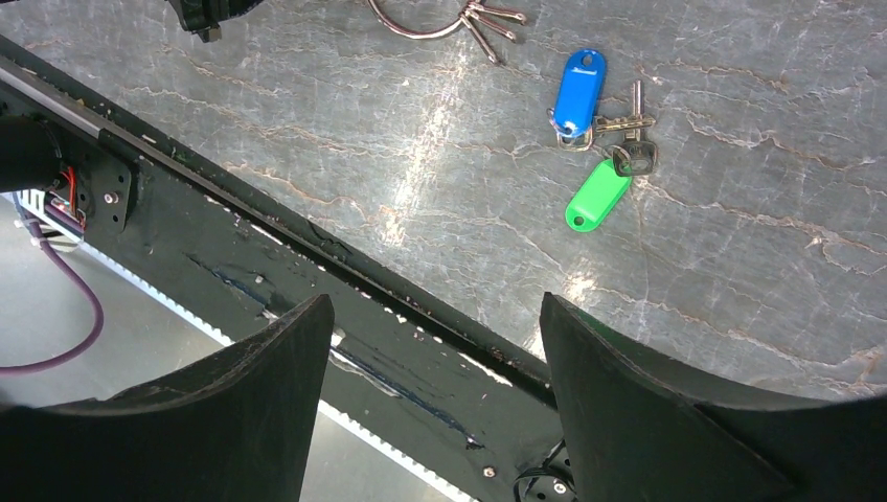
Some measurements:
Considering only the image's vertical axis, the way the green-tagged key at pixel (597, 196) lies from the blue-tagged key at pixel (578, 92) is down.
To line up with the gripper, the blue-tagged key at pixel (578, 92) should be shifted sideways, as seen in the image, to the left.
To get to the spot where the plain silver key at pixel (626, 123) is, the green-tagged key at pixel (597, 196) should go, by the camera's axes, 0.011m to the right, 0.039m up and 0.015m back.
